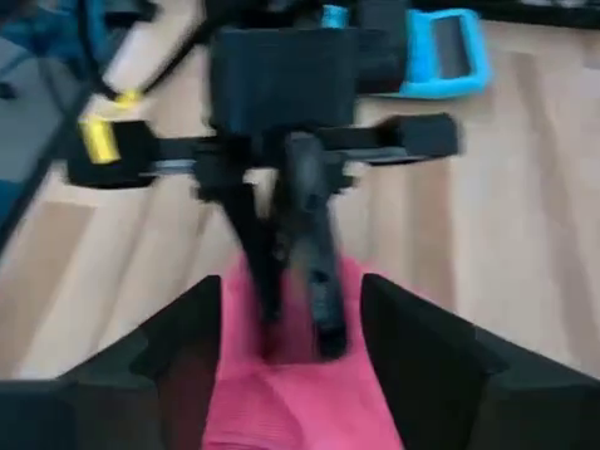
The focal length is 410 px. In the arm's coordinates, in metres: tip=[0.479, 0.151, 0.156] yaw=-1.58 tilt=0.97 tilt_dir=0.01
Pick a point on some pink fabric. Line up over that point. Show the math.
Pink fabric: pixel (290, 405)
Where the gripper would land: (282, 403)
Gap right in the image ≈ 0.004 m
Gap up in the image ≈ 0.000 m
Image right, in the arm's axes = (cos(yaw), sin(yaw)) = (cos(-1.58), sin(-1.58)) = (-0.009, -1.000)
Image up, in the arm's axes = (-sin(yaw), cos(yaw)) = (1.000, -0.009)
Move = gap right · image right + gap up · image up = 0.004 · (-0.009, -1.000) + 0.000 · (1.000, -0.009) = (0.000, -0.004) m
Goal = tip + move = (0.479, 0.151) + (0.000, -0.004) = (0.479, 0.147) m
Length of the move = √(0.000² + (-0.004)²) = 0.004 m
Lined up to begin with (within 0.02 m)? 0.004 < 0.02, so yes
